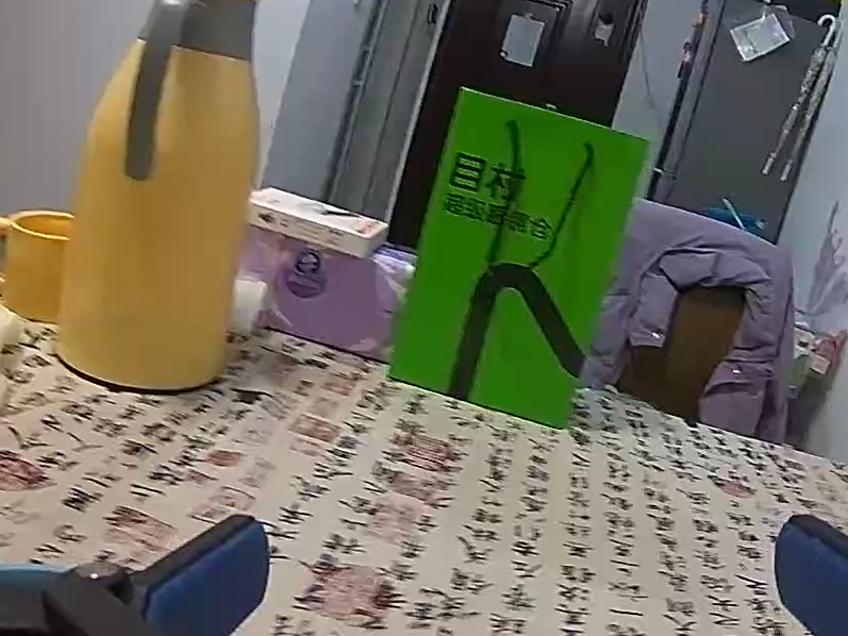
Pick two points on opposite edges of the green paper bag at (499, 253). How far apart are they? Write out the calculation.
Actual size ≈ 17.4 cm
Endpoints: (423, 232), (607, 284)
Apparent size = √((607 − 423)² + (284 − 232)²) = 191 px
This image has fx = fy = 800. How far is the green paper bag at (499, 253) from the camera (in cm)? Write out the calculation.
Depth = focal length × actual size ÷ apparent size = 800 × 17.4 ÷ 191 = 72.9 cm
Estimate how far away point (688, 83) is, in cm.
325.2
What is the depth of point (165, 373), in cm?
56.1
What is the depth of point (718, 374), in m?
1.395
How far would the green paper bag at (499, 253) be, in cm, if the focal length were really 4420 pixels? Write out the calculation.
Depth = focal length × actual size ÷ apparent size = 4420 × 17.4 ÷ 191 = 402.7 cm
